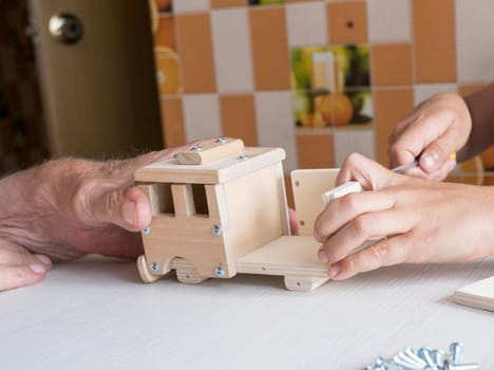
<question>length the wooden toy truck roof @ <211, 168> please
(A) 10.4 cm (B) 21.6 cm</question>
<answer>(A) 10.4 cm</answer>
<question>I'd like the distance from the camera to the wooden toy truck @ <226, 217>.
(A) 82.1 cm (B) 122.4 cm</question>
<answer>(A) 82.1 cm</answer>
